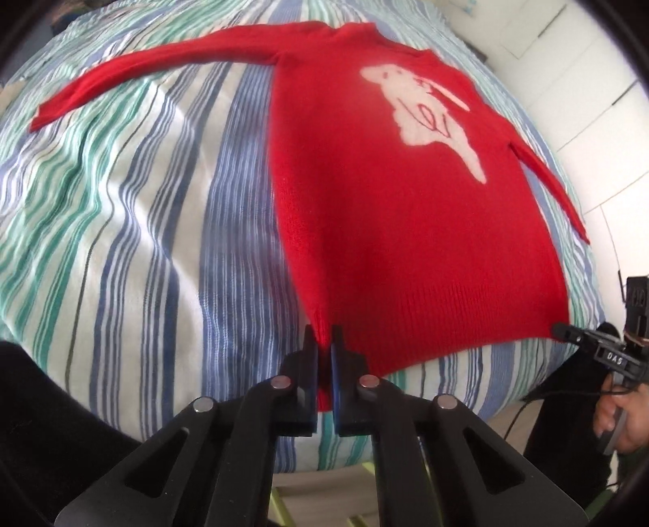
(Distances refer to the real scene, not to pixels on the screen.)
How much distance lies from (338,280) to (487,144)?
289mm

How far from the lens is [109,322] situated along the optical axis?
0.089 metres

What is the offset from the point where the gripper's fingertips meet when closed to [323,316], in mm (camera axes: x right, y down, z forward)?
(1, -11, -13)

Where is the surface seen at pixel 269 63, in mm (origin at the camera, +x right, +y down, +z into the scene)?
(-53, -212, 192)

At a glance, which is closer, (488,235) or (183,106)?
(183,106)

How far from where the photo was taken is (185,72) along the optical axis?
15.8 cm

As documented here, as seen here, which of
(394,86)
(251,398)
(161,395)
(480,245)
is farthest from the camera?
(394,86)

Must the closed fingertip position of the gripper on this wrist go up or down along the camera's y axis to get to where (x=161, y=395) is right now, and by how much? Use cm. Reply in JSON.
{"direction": "down", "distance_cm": 2.7}

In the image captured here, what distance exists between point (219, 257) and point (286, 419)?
8.7 centimetres

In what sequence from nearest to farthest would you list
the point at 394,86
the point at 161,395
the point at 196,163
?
the point at 161,395, the point at 196,163, the point at 394,86

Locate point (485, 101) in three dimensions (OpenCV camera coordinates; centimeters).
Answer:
(33.0, -33.3, 33.2)

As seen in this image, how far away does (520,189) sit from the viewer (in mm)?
233

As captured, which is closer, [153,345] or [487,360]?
[153,345]

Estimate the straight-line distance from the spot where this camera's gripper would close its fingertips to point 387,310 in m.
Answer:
0.039

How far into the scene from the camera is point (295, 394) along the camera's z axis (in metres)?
0.071

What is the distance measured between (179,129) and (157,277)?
0.111 metres

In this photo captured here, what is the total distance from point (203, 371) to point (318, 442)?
0.072 m

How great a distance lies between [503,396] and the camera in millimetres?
153

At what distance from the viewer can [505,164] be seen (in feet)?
0.791

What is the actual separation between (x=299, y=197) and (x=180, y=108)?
129mm

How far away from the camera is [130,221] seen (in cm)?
10.9

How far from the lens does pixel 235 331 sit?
0.111 metres

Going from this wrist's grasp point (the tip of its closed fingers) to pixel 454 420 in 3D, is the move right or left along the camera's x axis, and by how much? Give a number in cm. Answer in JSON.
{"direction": "right", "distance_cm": 3.7}

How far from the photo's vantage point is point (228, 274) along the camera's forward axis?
119mm

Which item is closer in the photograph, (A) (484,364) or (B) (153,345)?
(B) (153,345)

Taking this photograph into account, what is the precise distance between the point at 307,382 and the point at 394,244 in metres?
0.102

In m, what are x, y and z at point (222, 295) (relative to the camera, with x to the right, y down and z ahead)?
(-0.048, 0.014, 0.114)
